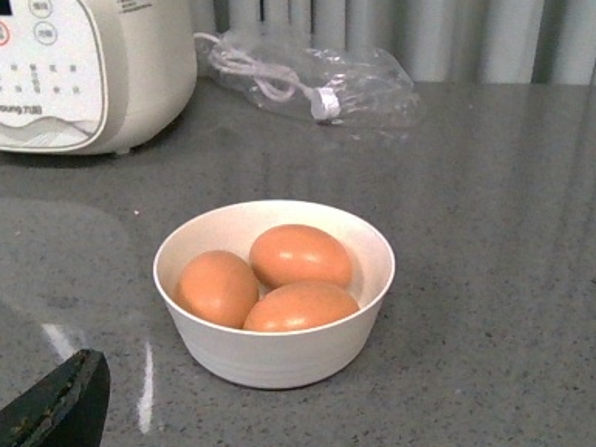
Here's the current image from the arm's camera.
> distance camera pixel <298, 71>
about 622 millimeters
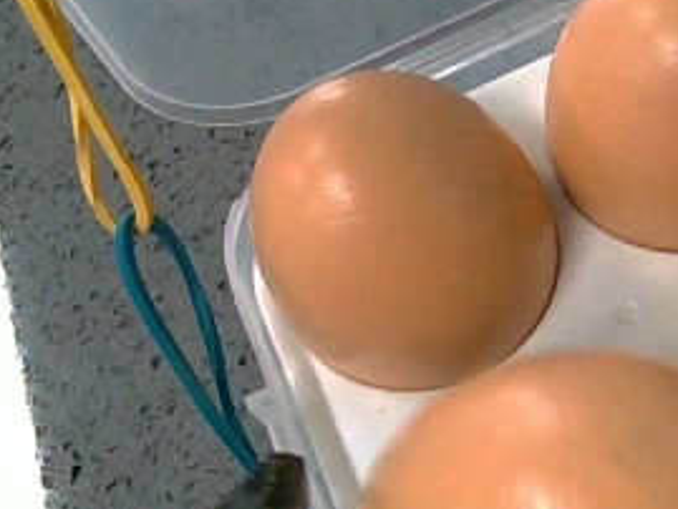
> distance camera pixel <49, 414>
about 193 millimeters
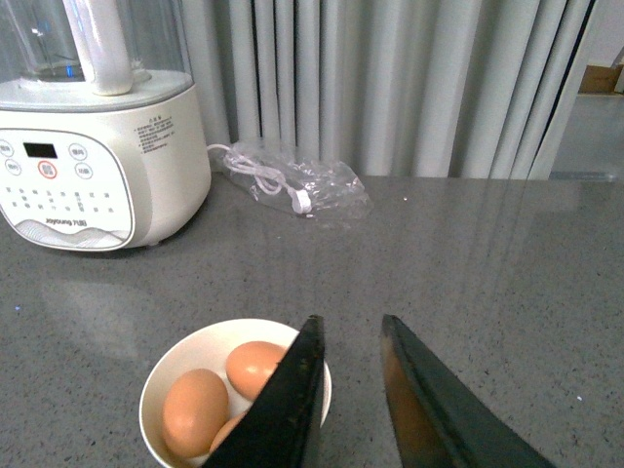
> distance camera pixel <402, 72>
about 572 millimeters
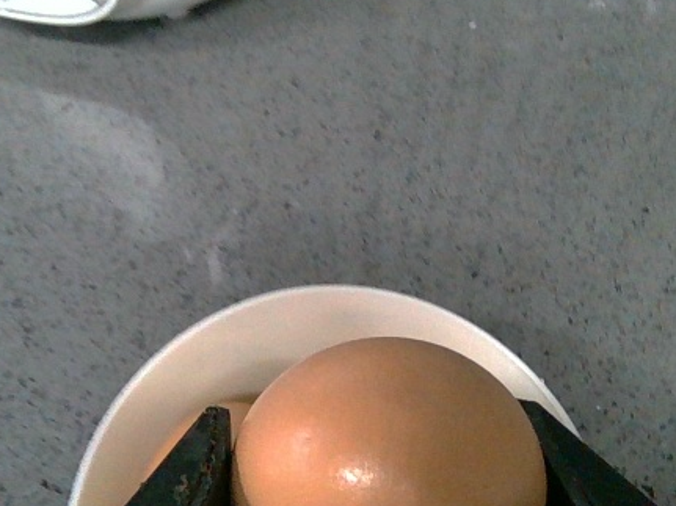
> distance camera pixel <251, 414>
about 89 millimeters
